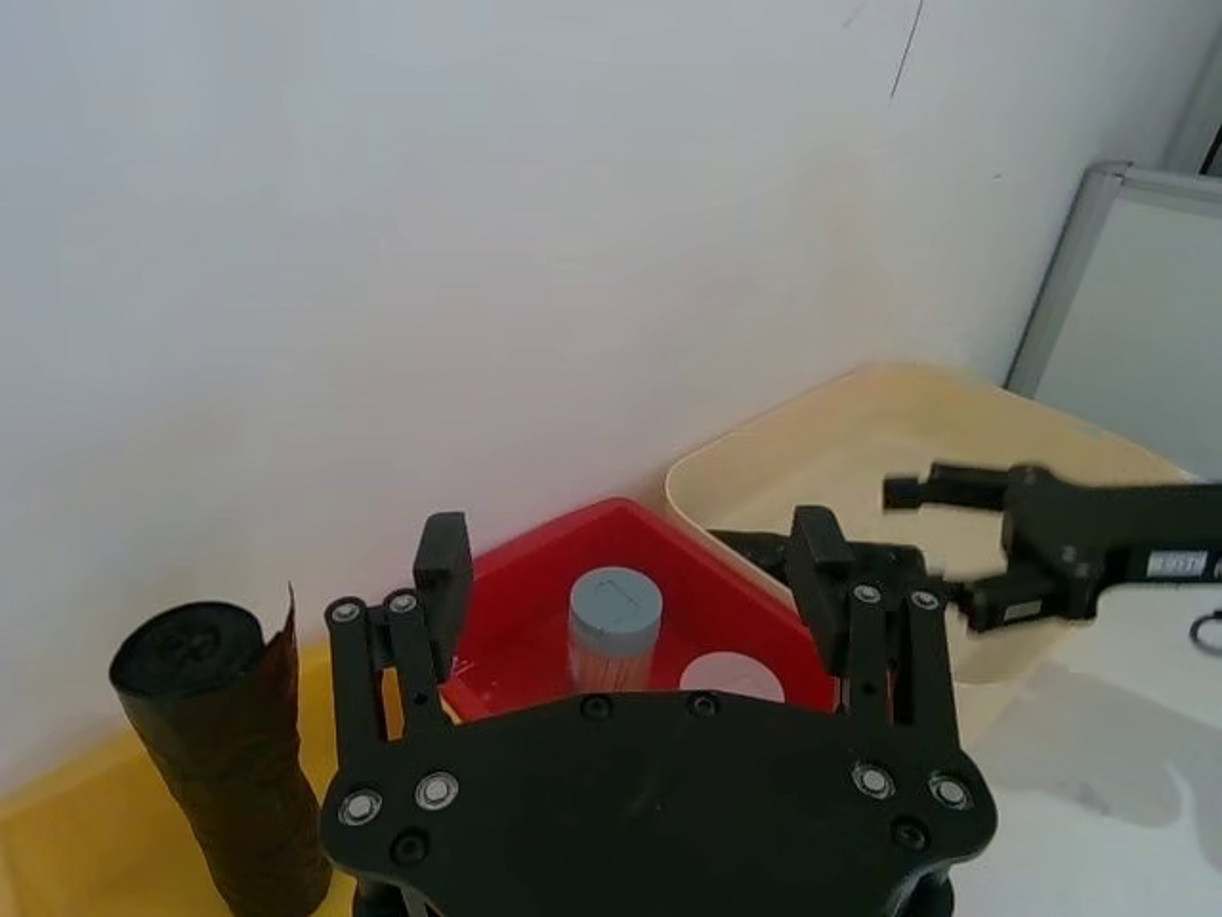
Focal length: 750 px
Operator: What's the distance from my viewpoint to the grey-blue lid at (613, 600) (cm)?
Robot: 41.4cm
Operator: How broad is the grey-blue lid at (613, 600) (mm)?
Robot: 48mm
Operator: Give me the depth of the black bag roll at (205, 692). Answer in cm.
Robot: 24.1cm
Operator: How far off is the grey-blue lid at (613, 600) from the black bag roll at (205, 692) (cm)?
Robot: 21.8cm
